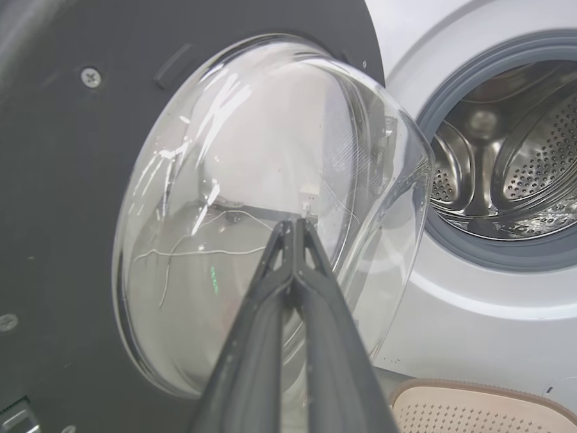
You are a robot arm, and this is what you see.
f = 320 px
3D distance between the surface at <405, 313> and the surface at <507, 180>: 48.4 cm
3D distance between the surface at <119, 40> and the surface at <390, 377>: 72.8 cm
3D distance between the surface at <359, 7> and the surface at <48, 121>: 26.9 cm
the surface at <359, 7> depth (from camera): 27.9 cm
